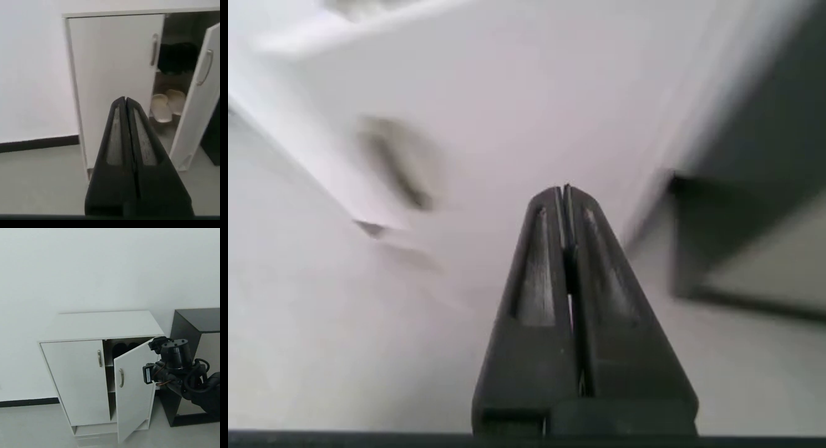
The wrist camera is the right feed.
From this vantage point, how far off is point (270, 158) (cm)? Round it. 102cm.
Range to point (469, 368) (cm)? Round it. 84cm.
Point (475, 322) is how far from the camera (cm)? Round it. 87cm.
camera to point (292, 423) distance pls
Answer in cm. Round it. 83cm.
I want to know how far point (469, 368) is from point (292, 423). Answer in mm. 379mm.
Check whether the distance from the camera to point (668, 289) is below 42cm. No.
